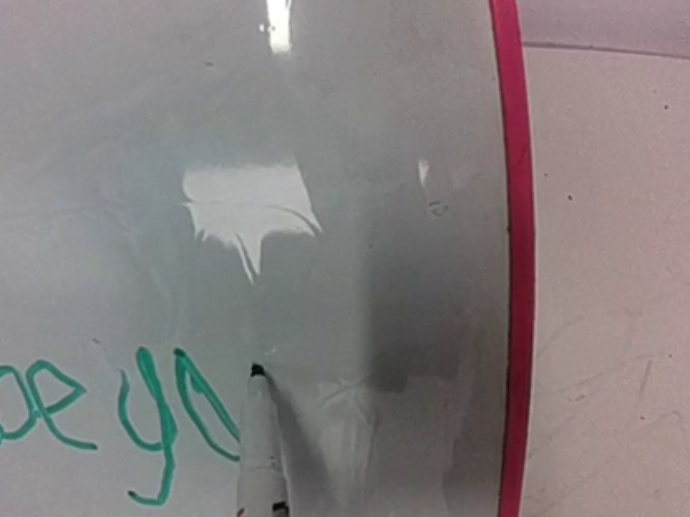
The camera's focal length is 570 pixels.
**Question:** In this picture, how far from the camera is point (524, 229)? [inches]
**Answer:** Depth: 4.9 in.

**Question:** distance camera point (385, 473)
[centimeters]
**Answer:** Close to 14.1 cm.

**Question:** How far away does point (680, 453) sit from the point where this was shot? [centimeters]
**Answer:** It's 25.0 cm away.

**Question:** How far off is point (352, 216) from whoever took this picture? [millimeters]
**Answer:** The camera is 125 mm from point (352, 216).

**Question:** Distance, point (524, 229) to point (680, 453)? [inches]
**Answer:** Around 8.3 in, point to point.

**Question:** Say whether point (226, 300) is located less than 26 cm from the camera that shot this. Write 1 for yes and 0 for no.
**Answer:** 1

